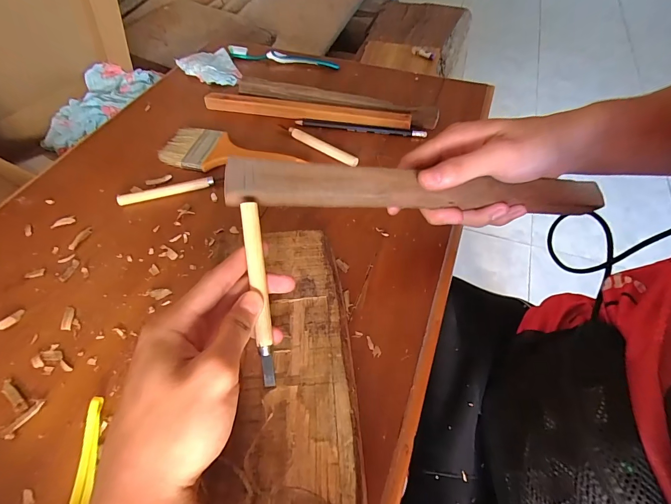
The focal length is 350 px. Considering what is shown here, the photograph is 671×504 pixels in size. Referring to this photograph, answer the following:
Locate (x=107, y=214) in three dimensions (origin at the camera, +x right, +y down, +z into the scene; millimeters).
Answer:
(-257, -42, 390)

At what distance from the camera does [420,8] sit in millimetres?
1188

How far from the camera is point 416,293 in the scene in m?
0.322

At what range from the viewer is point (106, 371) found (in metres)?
0.289

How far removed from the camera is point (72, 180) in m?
0.415

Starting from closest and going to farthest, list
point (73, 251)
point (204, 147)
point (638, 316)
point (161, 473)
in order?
point (161, 473) < point (638, 316) < point (73, 251) < point (204, 147)

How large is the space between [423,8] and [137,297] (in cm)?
132.6

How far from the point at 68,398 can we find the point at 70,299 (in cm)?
9.7

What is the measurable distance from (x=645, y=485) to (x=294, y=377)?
24.0 centimetres

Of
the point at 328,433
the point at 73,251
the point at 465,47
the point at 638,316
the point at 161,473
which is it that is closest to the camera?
the point at 161,473

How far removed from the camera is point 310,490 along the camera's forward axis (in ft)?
0.676

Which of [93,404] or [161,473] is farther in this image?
[93,404]

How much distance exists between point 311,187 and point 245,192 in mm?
47

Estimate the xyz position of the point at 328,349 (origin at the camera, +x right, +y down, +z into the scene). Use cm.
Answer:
(-0.5, 7.2, 25.5)

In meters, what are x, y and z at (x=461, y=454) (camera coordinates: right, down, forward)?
(0.121, 0.194, 0.332)

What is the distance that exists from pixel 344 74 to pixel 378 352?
452 mm

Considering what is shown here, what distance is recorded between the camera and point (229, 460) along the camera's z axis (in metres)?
0.216

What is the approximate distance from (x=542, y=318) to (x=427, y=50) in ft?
3.095

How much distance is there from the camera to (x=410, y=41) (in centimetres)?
111.4

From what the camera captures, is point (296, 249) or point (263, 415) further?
point (296, 249)

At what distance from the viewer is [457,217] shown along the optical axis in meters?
0.282

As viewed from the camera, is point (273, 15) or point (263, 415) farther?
point (273, 15)

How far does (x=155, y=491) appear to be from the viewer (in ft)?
0.497
